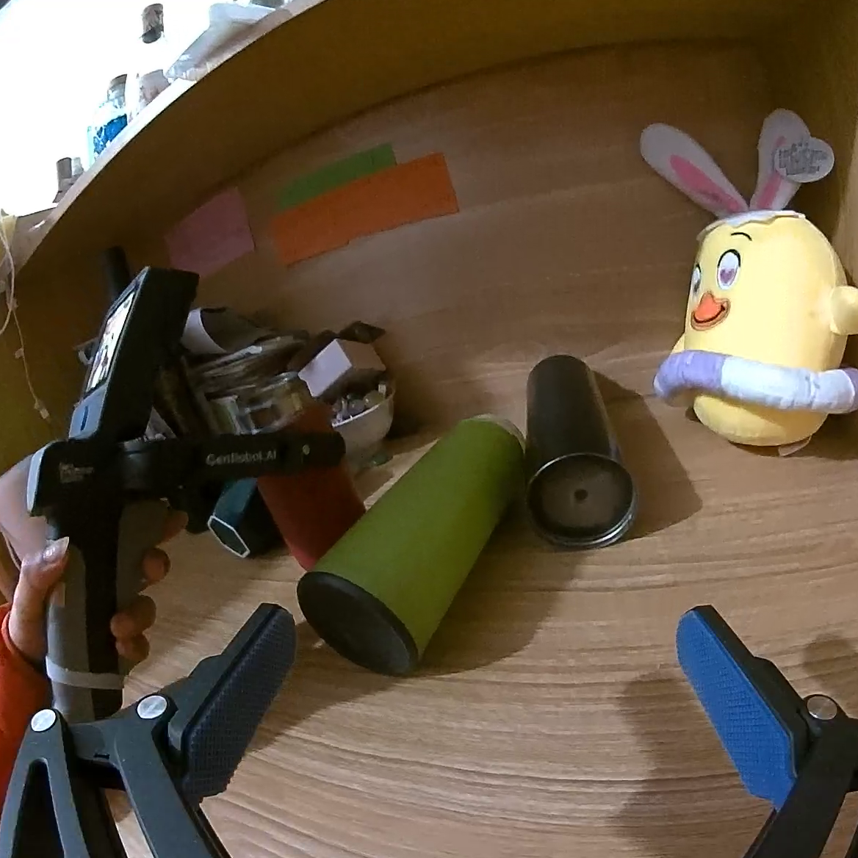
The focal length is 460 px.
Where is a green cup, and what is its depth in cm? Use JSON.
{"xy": [376, 598], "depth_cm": 17.8}
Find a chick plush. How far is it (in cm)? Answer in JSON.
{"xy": [772, 313], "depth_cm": 22.8}
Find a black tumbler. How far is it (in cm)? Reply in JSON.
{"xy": [580, 495], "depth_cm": 25.2}
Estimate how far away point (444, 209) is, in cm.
37.4
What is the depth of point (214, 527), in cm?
31.6
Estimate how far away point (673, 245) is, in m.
0.349
